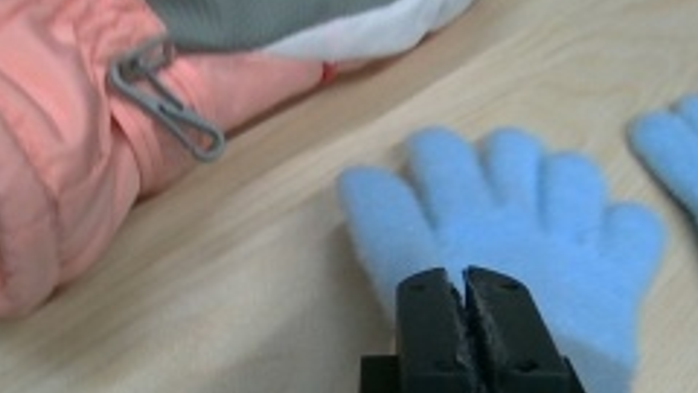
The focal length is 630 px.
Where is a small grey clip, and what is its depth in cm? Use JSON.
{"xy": [138, 65], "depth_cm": 12.9}
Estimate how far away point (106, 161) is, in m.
0.120
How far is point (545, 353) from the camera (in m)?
0.085
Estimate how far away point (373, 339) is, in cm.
15.2
